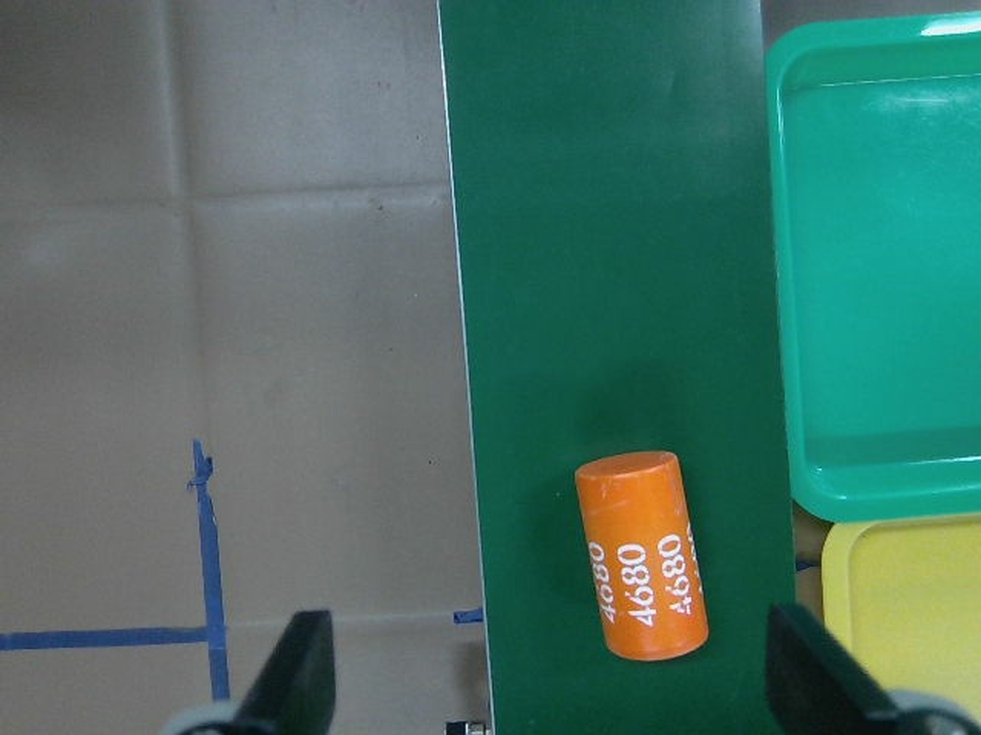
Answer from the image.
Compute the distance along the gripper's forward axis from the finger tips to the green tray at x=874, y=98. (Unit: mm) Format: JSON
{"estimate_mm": 252}

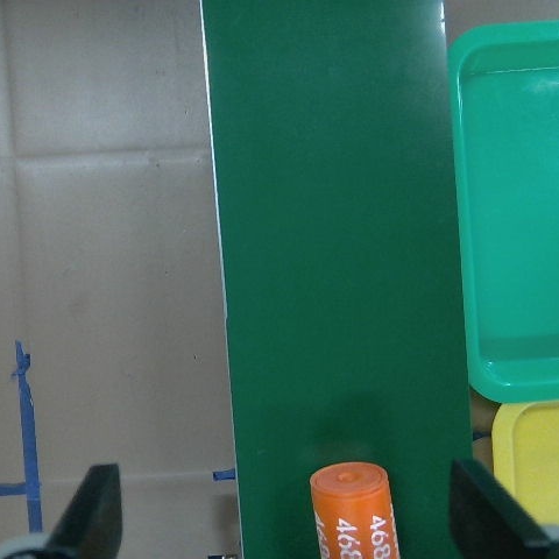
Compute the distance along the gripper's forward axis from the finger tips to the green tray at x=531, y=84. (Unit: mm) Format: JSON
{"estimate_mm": 255}

